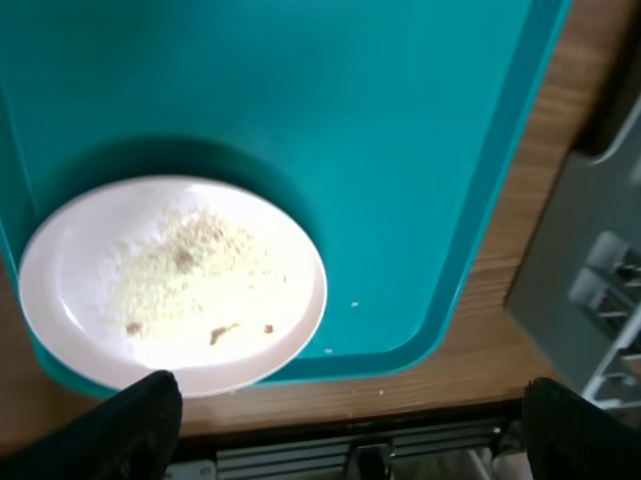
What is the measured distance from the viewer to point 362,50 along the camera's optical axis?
23.5cm

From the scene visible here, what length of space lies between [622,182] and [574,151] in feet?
0.152

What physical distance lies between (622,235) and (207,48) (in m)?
0.264

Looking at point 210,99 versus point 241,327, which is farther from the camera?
point 241,327

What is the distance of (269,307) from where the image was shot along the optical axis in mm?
317

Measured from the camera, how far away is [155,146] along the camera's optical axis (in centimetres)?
24.9

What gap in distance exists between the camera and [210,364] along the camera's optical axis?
1.120 ft

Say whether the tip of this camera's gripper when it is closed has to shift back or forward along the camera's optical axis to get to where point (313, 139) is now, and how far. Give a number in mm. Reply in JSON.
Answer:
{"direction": "forward", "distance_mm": 165}

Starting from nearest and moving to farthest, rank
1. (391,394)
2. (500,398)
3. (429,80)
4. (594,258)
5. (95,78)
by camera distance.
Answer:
1. (95,78)
2. (429,80)
3. (594,258)
4. (391,394)
5. (500,398)

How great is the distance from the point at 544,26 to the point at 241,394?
35.2cm

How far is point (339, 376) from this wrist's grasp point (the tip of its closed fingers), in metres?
0.290

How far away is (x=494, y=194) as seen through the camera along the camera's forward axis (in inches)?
11.21

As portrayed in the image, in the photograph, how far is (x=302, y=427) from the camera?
0.424m

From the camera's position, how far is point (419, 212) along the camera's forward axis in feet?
0.984

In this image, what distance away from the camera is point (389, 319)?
13.98 inches

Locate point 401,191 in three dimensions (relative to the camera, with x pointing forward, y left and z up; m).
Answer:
(0.288, -0.054, 0.033)

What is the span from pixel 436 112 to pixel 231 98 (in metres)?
0.120

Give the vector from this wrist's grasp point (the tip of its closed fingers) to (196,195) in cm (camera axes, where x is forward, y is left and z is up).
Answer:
(16.4, 7.8, 6.0)

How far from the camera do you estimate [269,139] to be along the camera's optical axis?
0.256m

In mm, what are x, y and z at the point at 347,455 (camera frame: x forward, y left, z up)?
(444, -29, -223)

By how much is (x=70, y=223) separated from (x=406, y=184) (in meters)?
0.202

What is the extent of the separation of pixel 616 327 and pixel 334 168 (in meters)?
0.211

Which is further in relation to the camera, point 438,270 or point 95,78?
point 438,270

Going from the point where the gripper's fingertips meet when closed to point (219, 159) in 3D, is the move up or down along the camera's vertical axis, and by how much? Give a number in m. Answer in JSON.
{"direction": "up", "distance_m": 0.081}

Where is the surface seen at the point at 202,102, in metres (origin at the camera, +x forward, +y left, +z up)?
(0.239, 0.063, 0.074)

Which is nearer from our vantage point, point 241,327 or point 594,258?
point 594,258

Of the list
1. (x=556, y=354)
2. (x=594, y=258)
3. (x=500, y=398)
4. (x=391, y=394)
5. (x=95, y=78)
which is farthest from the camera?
(x=500, y=398)
